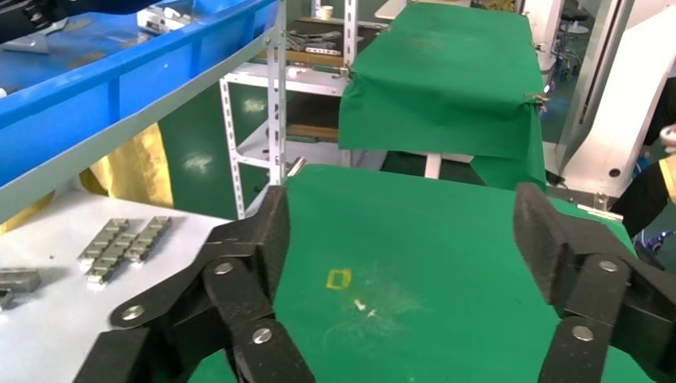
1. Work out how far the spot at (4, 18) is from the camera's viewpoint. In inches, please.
Approx. 13.8 in
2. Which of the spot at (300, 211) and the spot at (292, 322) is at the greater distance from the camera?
The spot at (300, 211)
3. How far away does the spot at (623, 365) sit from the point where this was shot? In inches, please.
Approx. 17.0 in
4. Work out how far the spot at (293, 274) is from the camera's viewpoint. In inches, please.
Approx. 22.0 in
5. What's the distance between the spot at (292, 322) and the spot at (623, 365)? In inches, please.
Approx. 13.4 in
